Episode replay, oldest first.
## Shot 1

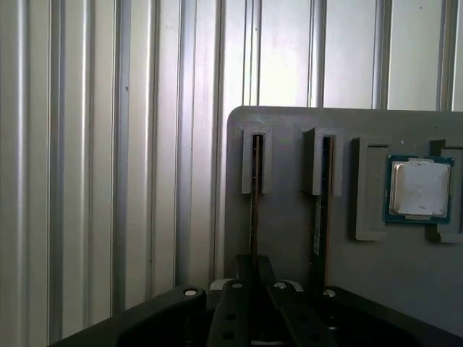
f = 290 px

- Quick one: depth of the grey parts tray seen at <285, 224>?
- 16.9 cm.
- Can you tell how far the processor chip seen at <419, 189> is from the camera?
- 15.4 cm.
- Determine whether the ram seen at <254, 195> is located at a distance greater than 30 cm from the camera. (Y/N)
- N.
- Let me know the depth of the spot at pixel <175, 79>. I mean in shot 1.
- 17.3 cm.
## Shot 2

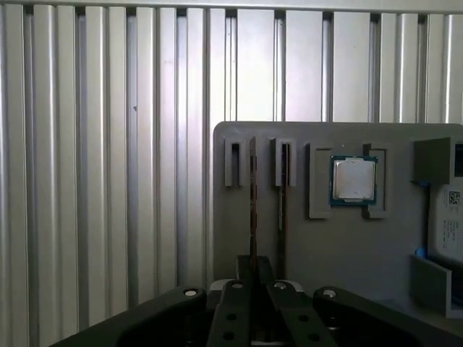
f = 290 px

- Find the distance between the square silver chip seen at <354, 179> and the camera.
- 21.5 cm.
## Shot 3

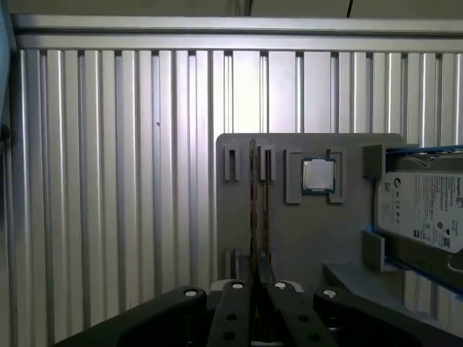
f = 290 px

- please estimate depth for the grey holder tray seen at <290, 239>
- 31.2 cm.
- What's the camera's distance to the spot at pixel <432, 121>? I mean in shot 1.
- 16.5 cm.
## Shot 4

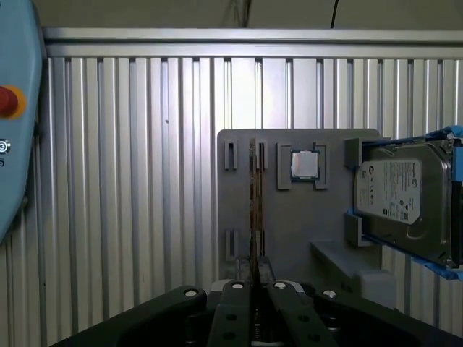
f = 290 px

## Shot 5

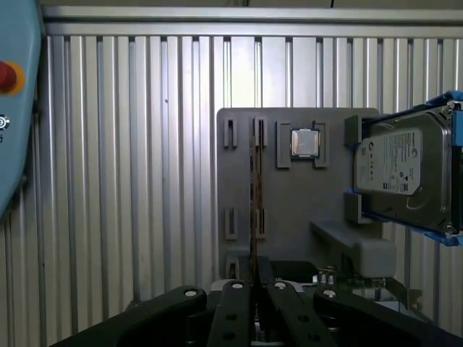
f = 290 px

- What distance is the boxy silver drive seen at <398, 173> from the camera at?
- 27.2 cm.
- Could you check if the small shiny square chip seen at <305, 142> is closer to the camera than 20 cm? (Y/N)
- N.
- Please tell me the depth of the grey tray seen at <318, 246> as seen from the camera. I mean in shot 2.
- 22.8 cm.
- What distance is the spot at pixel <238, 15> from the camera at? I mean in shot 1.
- 17.1 cm.
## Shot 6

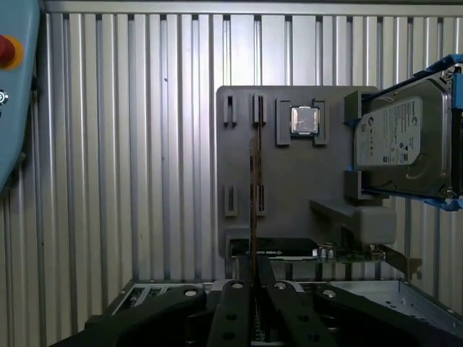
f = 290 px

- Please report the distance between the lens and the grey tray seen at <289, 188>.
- 35.9 cm.
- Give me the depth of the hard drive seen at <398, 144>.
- 27.1 cm.
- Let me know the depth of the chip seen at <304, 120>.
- 34.4 cm.
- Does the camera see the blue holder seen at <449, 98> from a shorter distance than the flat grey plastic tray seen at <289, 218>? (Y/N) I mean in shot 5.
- Y.
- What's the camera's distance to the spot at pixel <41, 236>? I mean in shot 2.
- 22.7 cm.
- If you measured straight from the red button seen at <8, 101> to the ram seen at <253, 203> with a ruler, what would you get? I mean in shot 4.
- 29.4 cm.
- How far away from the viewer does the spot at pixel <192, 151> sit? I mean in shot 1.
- 17.4 cm.
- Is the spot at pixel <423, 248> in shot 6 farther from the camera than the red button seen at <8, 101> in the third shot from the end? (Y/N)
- Y.
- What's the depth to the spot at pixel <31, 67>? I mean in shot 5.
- 31.6 cm.
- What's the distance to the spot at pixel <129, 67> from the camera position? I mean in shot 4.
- 35.6 cm.
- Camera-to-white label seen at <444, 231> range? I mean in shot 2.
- 20.9 cm.
